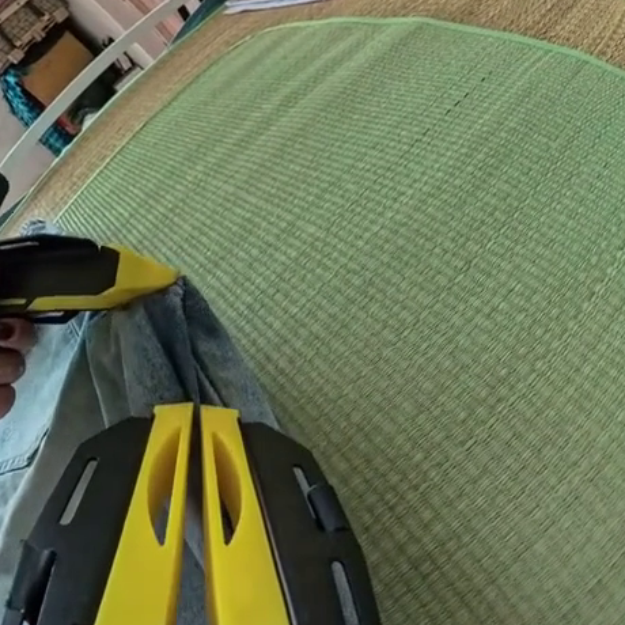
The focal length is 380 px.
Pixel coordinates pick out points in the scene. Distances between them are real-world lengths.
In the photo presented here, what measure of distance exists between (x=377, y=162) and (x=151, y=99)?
0.516 meters

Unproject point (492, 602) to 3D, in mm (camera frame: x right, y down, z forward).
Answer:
(87, 111, 127)

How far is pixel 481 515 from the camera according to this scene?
0.150 metres

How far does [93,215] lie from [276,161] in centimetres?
27.4

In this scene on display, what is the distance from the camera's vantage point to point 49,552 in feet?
0.166

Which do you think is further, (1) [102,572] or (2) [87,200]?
(2) [87,200]

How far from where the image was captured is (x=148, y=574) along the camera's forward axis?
0.176 feet

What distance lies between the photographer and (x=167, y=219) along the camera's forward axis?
0.361 m

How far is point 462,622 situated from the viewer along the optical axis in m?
0.125

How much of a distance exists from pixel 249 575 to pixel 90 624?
1.24 inches

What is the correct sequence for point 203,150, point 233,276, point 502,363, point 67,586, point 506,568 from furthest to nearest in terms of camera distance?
point 203,150, point 233,276, point 502,363, point 506,568, point 67,586

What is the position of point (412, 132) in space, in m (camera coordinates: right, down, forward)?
(0.083, -0.140, 0.293)

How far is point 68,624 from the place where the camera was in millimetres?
39

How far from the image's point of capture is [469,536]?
146mm

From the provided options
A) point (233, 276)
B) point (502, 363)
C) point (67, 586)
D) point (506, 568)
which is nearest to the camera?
point (67, 586)

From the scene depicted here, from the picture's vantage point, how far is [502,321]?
7.68 inches

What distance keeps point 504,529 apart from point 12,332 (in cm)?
25.8

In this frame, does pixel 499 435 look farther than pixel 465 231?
No

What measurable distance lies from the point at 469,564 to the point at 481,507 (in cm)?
2.5

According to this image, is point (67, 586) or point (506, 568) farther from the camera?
point (506, 568)

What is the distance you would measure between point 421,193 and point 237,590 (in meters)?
0.254

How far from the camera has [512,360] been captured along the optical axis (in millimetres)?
183

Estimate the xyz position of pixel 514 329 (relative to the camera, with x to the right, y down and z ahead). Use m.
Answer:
(0.104, 0.003, 0.191)
